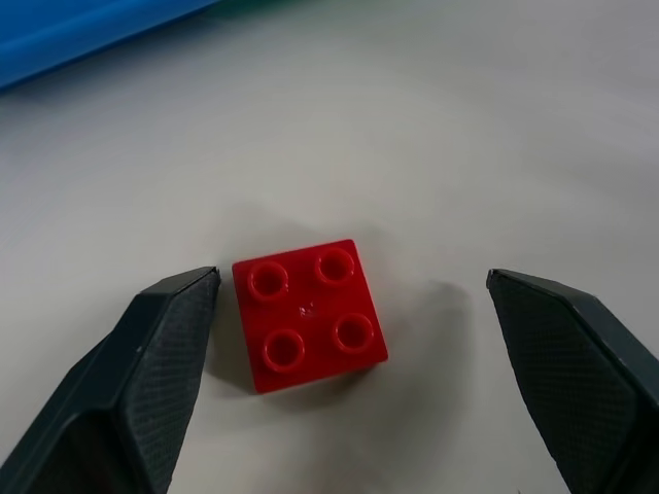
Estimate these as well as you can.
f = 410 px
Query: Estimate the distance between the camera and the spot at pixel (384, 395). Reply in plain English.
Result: 4.1 inches, roughly.
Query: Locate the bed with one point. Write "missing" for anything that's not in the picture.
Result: missing
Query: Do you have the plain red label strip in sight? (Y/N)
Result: N
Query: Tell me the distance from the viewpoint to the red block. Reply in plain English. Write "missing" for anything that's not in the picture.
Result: The depth is 3.9 inches.
